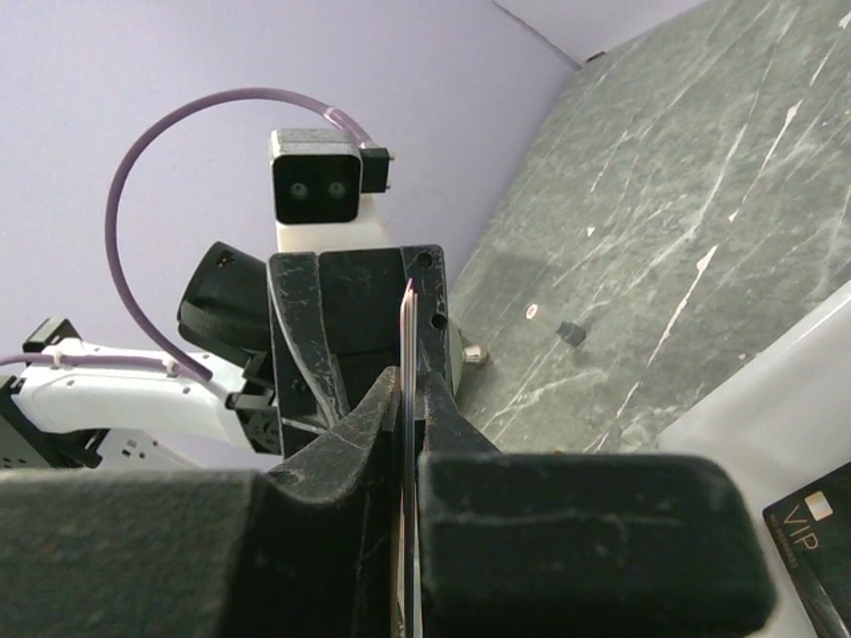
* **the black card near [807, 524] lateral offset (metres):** 0.17 right
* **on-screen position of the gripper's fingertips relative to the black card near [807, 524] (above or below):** above
